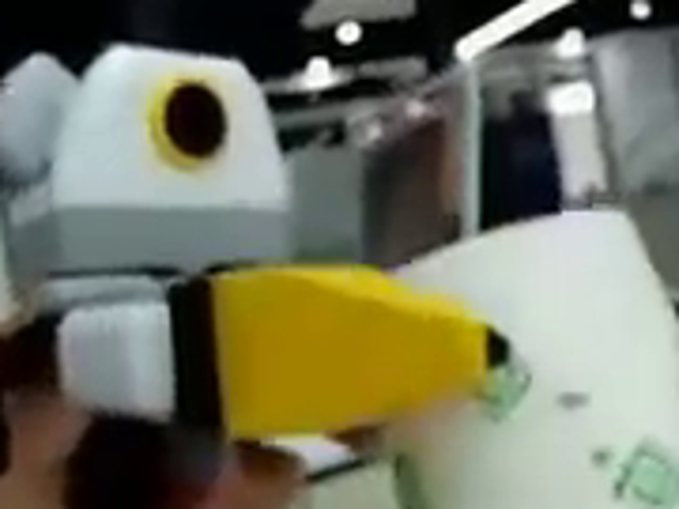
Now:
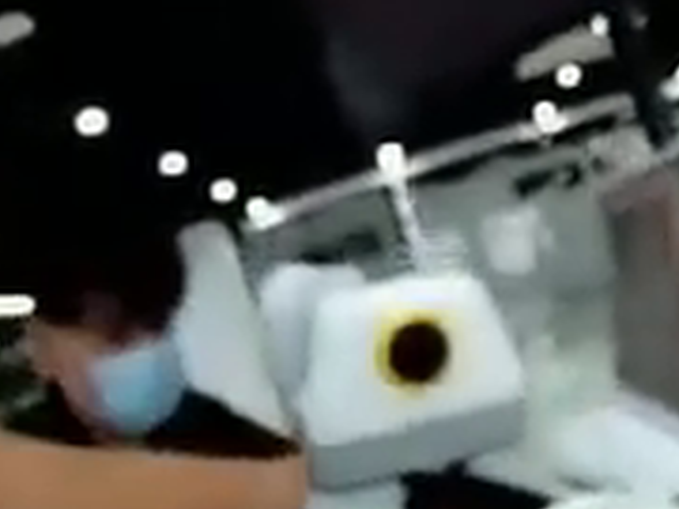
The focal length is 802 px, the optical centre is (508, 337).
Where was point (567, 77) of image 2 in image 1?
[347, 34]
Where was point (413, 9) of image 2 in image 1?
out of view
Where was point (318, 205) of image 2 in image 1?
hidden
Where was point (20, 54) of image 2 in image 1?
out of view
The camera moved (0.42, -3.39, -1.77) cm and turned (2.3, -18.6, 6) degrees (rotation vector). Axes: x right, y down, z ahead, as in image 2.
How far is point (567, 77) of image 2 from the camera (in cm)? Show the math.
In image 1: (347, 34)
Lens distortion: too large to triangulate
Depth: about 630.7 cm
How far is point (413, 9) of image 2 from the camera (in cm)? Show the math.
In image 1: out of view, so can't triangulate
Depth: about 73.0 cm
